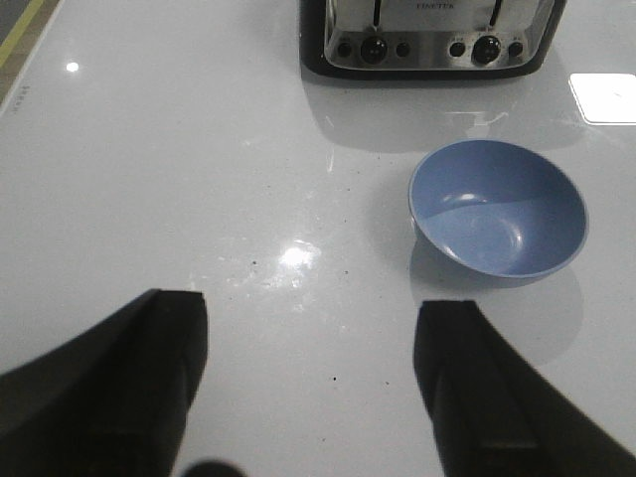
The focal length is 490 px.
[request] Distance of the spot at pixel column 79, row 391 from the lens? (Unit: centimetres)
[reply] Around 7.5 centimetres.
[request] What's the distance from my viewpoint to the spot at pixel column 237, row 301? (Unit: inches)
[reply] Around 15.4 inches.
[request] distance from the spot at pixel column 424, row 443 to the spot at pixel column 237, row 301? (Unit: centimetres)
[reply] Around 17.2 centimetres.
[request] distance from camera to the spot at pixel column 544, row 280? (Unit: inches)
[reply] Around 15.8 inches.
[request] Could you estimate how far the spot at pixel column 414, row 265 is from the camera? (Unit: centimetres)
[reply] Around 41.0 centimetres.
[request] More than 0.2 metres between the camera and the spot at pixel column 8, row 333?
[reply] Yes.
